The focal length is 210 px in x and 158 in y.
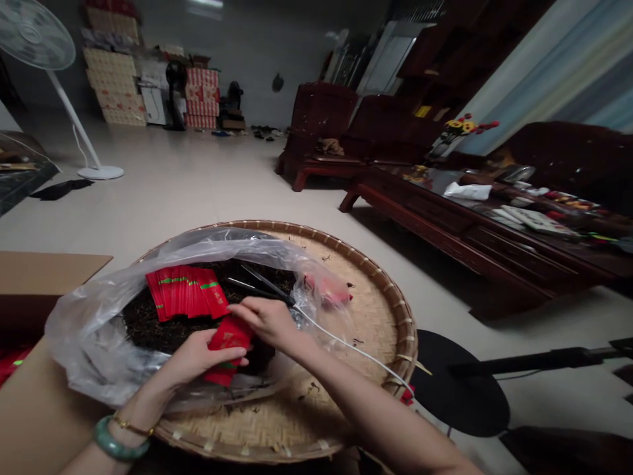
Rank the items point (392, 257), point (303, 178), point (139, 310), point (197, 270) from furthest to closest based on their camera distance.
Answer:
1. point (303, 178)
2. point (392, 257)
3. point (197, 270)
4. point (139, 310)

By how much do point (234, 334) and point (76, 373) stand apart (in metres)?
0.229

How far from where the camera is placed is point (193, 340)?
0.271 metres

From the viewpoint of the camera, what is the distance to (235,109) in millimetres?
4106

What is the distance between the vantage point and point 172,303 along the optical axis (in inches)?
12.81

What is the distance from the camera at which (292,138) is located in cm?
209.3

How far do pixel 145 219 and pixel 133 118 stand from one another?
338.4cm

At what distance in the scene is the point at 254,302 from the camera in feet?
0.974

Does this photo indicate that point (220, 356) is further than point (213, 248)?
No

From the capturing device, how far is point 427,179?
3163 millimetres

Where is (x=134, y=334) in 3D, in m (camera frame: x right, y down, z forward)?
(-0.302, 0.220, 0.280)

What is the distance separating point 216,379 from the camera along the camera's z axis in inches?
10.85

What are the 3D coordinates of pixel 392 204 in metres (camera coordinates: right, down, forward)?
(0.485, -0.300, 1.588)

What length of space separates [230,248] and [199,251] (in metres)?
0.062

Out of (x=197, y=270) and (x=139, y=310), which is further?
(x=197, y=270)

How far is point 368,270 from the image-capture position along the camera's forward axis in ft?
2.206

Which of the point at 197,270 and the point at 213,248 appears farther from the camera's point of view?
the point at 197,270

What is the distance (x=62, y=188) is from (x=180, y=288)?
70.55 inches

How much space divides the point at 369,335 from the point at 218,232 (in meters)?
0.484

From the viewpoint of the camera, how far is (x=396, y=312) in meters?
0.565

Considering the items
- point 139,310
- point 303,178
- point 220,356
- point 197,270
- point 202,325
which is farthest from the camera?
point 303,178

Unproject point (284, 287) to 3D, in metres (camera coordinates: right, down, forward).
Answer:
(-0.075, 0.152, 0.468)

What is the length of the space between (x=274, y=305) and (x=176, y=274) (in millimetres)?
229
